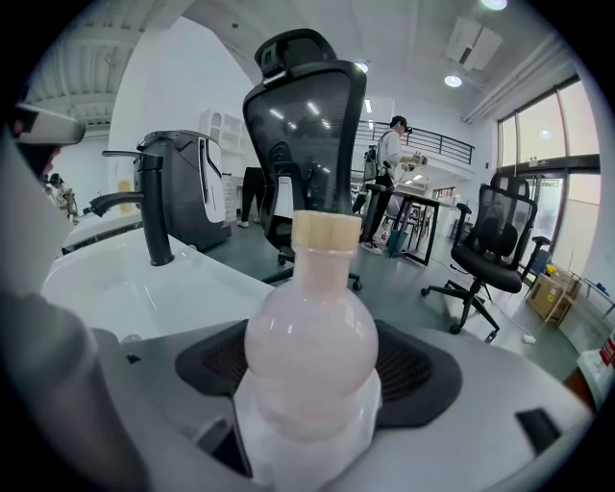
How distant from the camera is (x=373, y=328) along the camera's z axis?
6.8 cm

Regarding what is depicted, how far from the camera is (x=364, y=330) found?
63 millimetres

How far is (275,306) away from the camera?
0.220ft

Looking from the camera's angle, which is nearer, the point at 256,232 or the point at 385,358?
the point at 385,358

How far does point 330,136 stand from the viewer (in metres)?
0.38

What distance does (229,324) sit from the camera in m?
0.07

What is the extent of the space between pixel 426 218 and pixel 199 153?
8.273ft

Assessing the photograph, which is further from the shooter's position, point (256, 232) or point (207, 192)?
point (256, 232)

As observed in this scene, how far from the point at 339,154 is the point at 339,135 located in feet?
0.18

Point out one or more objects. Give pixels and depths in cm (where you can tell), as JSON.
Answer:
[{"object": "faucet", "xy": [155, 208]}, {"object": "bottle", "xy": [310, 351], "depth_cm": 5.3}]

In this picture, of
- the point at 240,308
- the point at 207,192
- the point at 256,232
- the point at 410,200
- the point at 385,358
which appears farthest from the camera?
the point at 256,232

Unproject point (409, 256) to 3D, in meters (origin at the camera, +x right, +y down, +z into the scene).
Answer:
(1.238, 0.086, 1.600)

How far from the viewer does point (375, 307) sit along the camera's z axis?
0.80m

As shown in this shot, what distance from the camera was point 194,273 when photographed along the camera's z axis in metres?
0.17

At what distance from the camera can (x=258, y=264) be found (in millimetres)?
1120

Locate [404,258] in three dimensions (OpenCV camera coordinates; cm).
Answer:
(115.3, 10.9, 160.5)

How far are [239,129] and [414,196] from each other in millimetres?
3018

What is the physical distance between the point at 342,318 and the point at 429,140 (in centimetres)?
663.5
